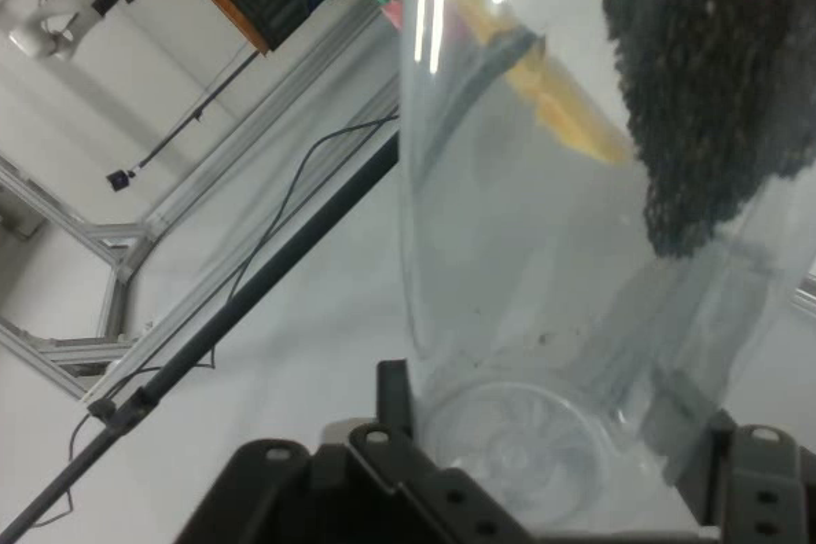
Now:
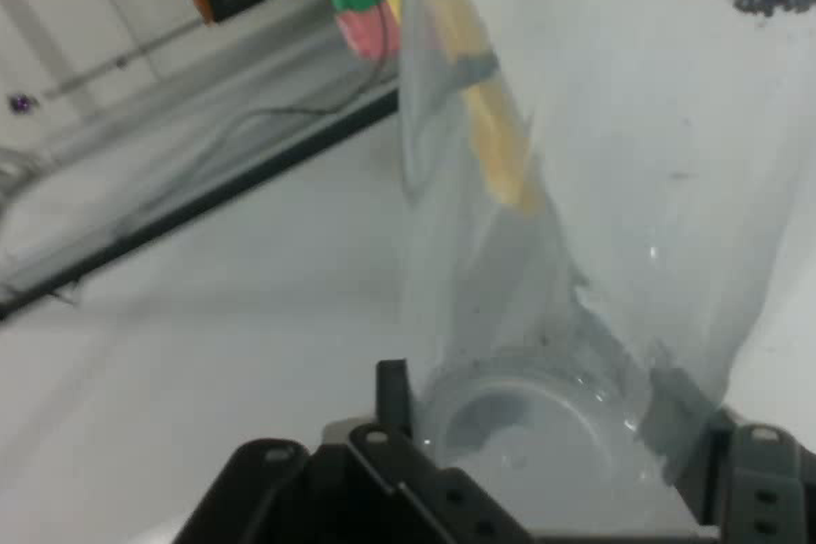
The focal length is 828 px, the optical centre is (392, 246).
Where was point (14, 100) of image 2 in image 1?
[115, 180]
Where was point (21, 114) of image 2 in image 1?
[123, 190]
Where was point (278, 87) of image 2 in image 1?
[345, 93]
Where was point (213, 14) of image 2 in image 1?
[267, 43]
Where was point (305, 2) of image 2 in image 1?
[351, 2]
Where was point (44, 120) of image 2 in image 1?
[144, 188]
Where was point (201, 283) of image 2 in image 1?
[324, 305]
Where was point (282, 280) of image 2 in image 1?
[398, 283]
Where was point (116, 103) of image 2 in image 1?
[203, 153]
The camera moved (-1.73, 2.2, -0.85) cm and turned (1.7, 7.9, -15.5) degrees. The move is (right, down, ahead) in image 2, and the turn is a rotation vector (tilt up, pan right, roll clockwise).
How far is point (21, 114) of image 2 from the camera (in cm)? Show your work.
Match in image 1: (123, 190)
Lens distortion: small
Without the rotation = (123, 190) rotated by (-1.7, -7.9, 15.5) degrees = (16, 123)
Disparity in y = 123 - 114 = 9 px, too small to triangulate
Depth ≈ 251.9 cm
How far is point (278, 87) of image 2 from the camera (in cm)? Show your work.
Match in image 1: (345, 93)
Lens distortion: small
Without the rotation = (345, 93) rotated by (-1.7, -7.9, 15.5) degrees = (271, 94)
Disparity in x = 271 - 278 = -7 px, too small to triangulate
Depth ≈ 230.1 cm
